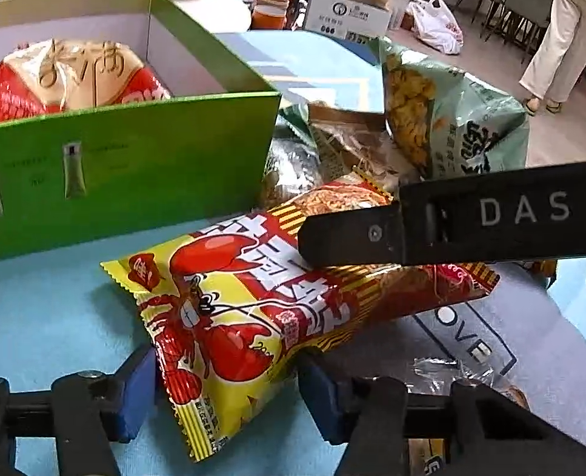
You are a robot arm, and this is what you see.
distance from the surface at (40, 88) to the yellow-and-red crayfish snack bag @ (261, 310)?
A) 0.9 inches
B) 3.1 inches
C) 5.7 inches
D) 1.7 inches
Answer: C)
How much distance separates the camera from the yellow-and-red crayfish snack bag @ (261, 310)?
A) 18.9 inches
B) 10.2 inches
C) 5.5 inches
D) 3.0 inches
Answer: C)
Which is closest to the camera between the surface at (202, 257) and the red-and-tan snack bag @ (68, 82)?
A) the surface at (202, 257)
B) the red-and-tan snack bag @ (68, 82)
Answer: A)
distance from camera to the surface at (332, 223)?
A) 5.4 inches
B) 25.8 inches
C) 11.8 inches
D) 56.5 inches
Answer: A)
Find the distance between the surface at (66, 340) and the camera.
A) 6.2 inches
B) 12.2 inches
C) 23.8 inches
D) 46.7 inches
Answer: A)
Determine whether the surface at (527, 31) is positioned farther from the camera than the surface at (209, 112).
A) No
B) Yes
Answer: B)
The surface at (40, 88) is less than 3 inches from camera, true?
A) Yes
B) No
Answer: B)
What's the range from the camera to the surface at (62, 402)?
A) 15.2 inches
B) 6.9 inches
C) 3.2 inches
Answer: C)
